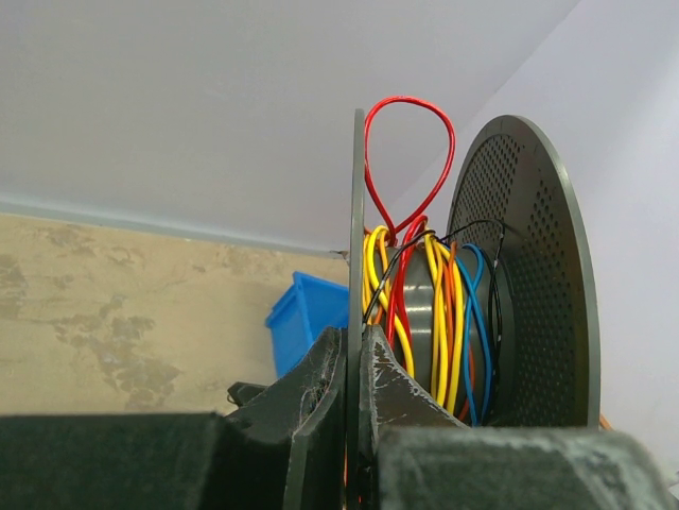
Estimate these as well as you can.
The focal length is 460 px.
Prompt: What's the 3D distance the spot at column 431, row 147 to the spot at column 480, row 29?
Response: About 0.259 meters.

Prompt: What's the 3D distance the spot at column 268, row 270 to the spot at column 141, row 146?
Response: About 0.333 meters.

Prompt: What's the 3D distance the spot at column 433, row 383 to the spot at column 169, row 456?
Response: About 0.141 meters.

Prompt: Give me the depth of the spot at column 433, row 383.
Response: About 0.163 meters.

Prompt: Give me the depth of the spot at column 480, row 29.
Response: About 0.779 meters.

